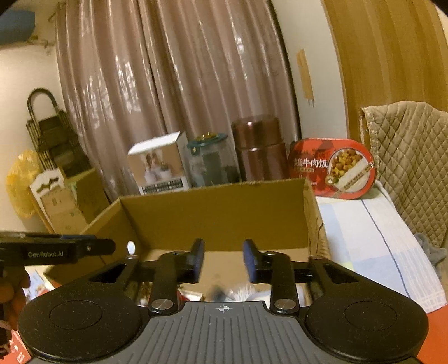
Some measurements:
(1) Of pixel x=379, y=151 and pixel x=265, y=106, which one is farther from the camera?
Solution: pixel x=265, y=106
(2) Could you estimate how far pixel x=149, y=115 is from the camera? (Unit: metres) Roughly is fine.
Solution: 1.4
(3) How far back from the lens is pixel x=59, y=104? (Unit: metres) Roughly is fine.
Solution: 1.4
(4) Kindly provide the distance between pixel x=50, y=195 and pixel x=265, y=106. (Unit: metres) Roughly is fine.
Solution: 1.5
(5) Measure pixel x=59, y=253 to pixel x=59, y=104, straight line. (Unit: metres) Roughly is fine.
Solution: 2.1
